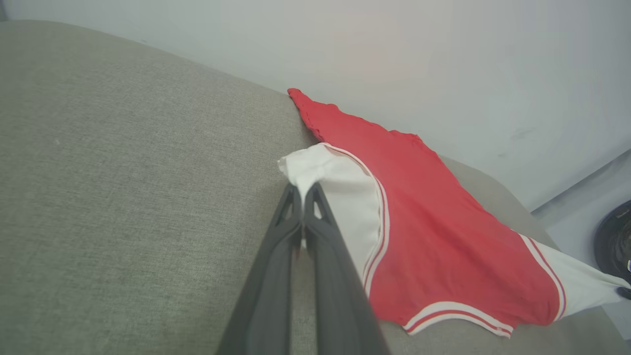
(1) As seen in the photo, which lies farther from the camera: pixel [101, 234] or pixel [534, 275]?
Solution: Pixel [534, 275].
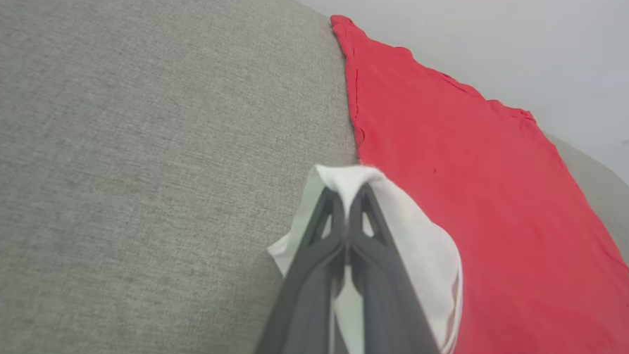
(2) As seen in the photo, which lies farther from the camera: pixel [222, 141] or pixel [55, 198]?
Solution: Pixel [222, 141].
